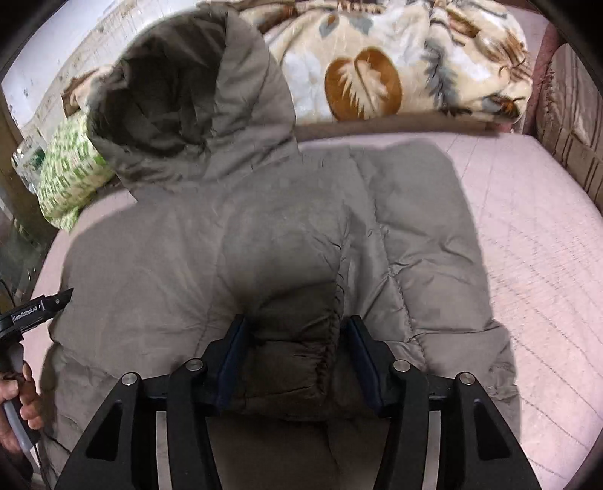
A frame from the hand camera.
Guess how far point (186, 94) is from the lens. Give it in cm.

22.0 cm

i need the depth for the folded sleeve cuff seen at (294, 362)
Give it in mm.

96 mm

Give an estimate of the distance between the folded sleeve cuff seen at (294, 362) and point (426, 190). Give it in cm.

12.3 cm

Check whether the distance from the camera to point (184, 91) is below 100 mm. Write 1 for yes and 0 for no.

0

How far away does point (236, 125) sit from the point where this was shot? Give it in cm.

21.8 cm

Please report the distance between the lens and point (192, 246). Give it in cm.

12.9 cm

